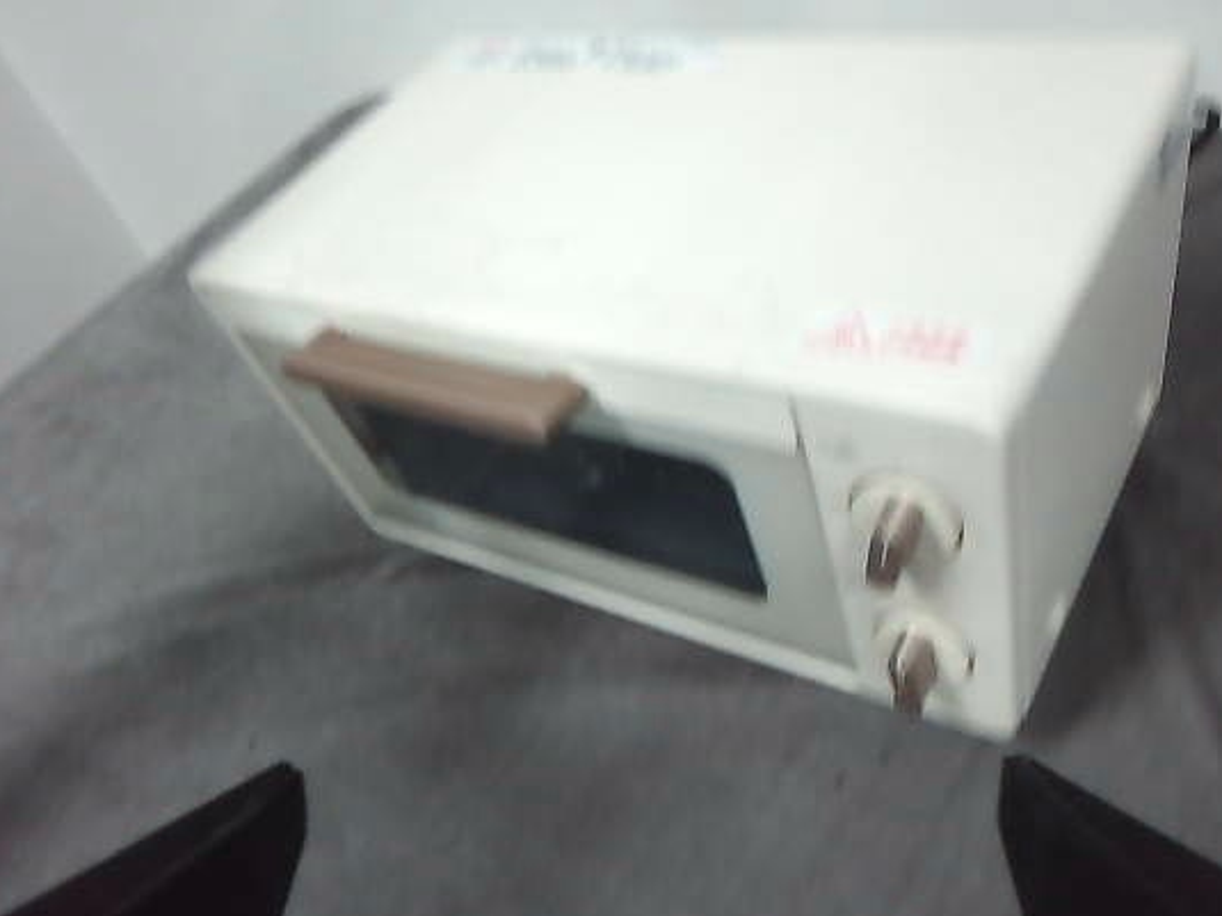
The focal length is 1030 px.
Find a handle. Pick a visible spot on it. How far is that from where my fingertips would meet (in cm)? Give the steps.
Where the fingertips would meet: pixel (659, 792), depth: about 12.3 cm
Handle: pixel (487, 400), depth: about 36.0 cm
Forward = object depth - fingertip depth = 36.0 - 12.3 = 23.7 cm
Right of the fingertips: about -5.8 cm
Down from the fingertips: about -8.0 cm
Total distance = sqrt(forward^2 + right^2 + down^2) = sqrt(23.7^2 + (-5.8)^2 + (-8.0)^2) = 25.7 cm
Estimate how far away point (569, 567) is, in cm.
50.5
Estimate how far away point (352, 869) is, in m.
0.473
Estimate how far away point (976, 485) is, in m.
0.295
